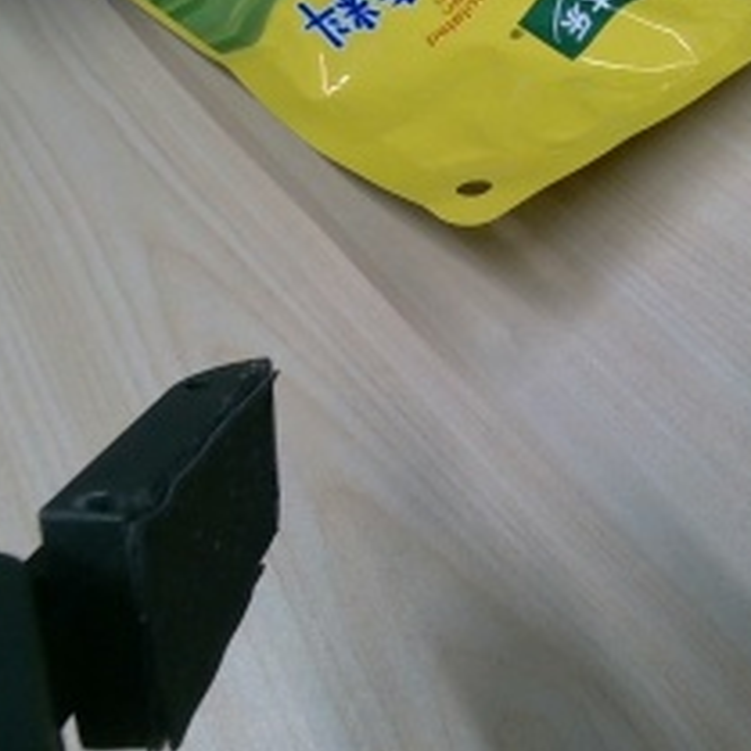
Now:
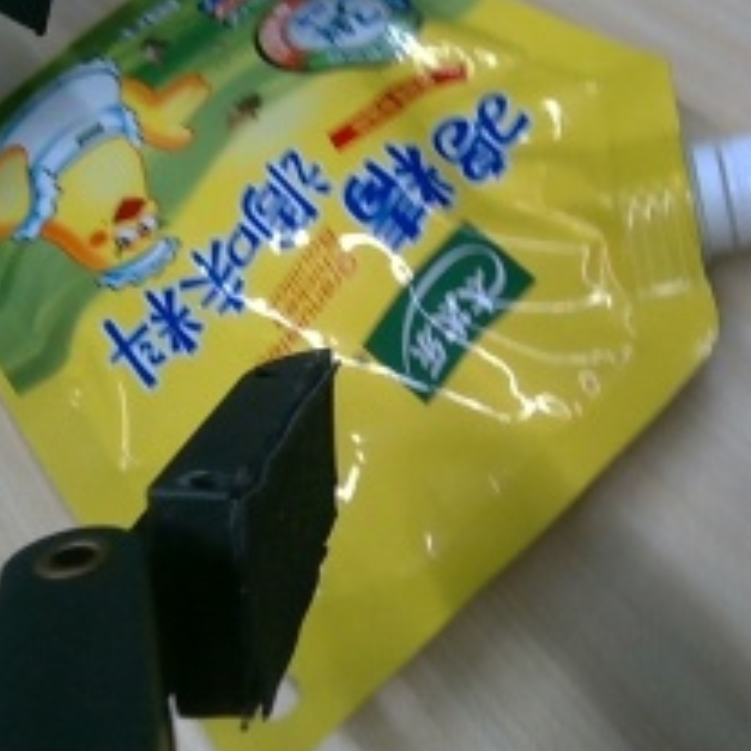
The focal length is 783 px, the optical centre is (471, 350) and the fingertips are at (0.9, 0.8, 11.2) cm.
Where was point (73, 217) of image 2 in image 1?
out of view
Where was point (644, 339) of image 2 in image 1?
out of view
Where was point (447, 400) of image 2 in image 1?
[591, 54]
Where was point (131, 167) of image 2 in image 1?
out of view
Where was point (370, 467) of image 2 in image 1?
[522, 100]
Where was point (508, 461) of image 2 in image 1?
[640, 96]
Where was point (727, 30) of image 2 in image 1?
out of view
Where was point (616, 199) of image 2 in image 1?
out of view
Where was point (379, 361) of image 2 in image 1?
[531, 33]
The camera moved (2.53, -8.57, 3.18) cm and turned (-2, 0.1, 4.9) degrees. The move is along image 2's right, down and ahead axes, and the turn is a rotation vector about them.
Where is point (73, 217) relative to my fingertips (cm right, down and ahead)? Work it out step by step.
Match in image 1: out of view, so can't triangulate
Estimated depth ≈ 17.9 cm
Right of the camera = (x - centre x) × depth / focal length = (73 - 471) × 17.9 / 783 = -9.1 cm
Down from the camera = (y - centre y) × depth / focal length = (217 - 350) × 17.9 / 783 = -3.0 cm
Offset = (right, down, depth) - fingertips = (-9.1, -3.0, 17.9) - (0.9, 0.8, 11.2) = (-10.0, -3.8, 6.7) cm
Between the fingers? no
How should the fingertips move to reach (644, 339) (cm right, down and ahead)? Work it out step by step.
Match in image 1: out of view, so can't triangulate
Estimated depth ≈ 14.4 cm
Right of the camera = (x - centre x) × depth / focal length = (644 - 471) × 14.4 / 783 = 3.2 cm
Down from the camera = (y - centre y) × depth / focal length = (339 - 350) × 14.4 / 783 = -0.2 cm
Offset = (right, down, depth) - fingertips = (3.2, -0.2, 14.4) - (0.9, 0.8, 11.2) = (2.3, -1.0, 3.2) cm
Between the fingers? no
